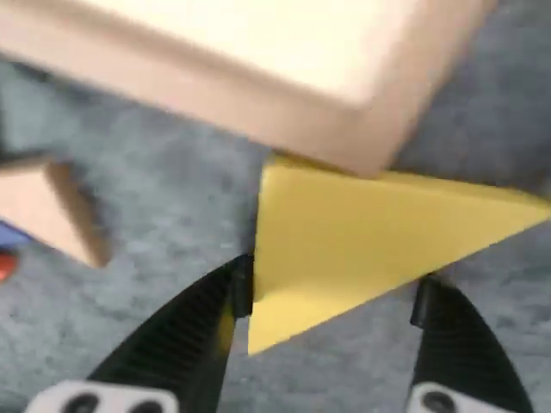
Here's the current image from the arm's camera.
Pixel column 402, row 30 is how far from the camera?
~8.2 cm
Compute the depth of the yellow triangle at column 362, row 232 in camera coordinates.
~11.1 cm
How far is the yellow triangle at column 362, row 232 from pixel column 286, row 324?
~5.1 cm
What is the distance between pixel column 133, row 194 and pixel column 402, row 30, measured point to point?
~9.0 cm
Estimate how far from the lens pixel column 133, row 194 is.
~12.5 cm
ok so pixel column 385, row 27 and pixel column 336, row 336, which one is further away from the camera in this shot
pixel column 336, row 336
What's the extra depth of pixel column 293, row 308 beyond pixel column 454, row 159?
~3.4 cm
